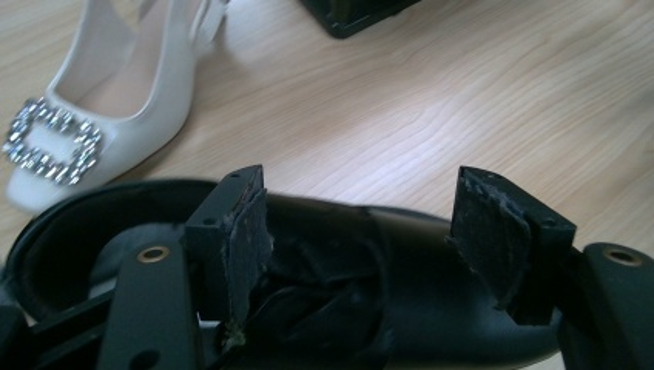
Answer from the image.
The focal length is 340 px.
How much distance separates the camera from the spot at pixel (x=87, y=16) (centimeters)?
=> 25.8 cm from the camera.
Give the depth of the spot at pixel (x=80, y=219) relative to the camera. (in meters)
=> The depth is 0.178 m.
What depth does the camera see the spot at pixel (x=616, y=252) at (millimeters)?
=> It's about 66 mm away.
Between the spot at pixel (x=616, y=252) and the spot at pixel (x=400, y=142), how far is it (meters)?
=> Approximately 0.203 m.
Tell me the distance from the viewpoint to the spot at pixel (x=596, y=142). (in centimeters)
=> 27.6 cm, roughly.
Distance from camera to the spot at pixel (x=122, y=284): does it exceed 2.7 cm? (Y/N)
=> Y.
